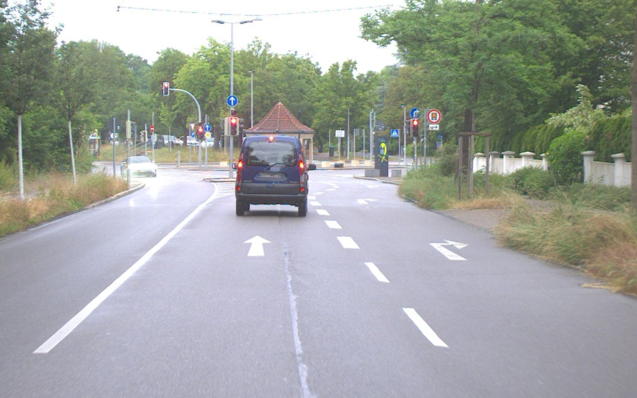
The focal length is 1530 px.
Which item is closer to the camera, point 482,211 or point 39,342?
point 39,342

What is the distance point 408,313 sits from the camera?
15.4 meters

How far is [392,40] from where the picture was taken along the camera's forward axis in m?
45.0

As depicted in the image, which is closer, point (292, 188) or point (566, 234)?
point (566, 234)

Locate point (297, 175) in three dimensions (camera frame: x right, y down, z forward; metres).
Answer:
(-0.47, -0.51, 33.85)

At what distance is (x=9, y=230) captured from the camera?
28196mm

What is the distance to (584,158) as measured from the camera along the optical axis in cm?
4635

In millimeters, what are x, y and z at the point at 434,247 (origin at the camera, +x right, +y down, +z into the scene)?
(1971, 823, 26050)

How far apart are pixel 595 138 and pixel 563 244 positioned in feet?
84.3

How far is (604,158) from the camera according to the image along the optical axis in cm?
4556

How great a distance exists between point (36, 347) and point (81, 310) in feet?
9.71

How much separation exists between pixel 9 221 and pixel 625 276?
14.0 m

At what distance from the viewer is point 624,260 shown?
64.3ft

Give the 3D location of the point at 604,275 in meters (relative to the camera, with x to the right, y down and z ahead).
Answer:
(3.64, 0.97, 19.59)

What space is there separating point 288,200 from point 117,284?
617 inches

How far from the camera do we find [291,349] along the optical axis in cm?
1229

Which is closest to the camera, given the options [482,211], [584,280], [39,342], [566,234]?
[39,342]

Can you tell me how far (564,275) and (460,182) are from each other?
26299 millimetres

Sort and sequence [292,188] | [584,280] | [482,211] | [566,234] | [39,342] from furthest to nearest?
[482,211]
[292,188]
[566,234]
[584,280]
[39,342]

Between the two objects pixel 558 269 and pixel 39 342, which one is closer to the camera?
pixel 39 342

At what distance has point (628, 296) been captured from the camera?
17.7 meters

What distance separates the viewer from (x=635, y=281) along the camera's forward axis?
17.7 meters

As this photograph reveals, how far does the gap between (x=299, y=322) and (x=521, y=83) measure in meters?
28.6
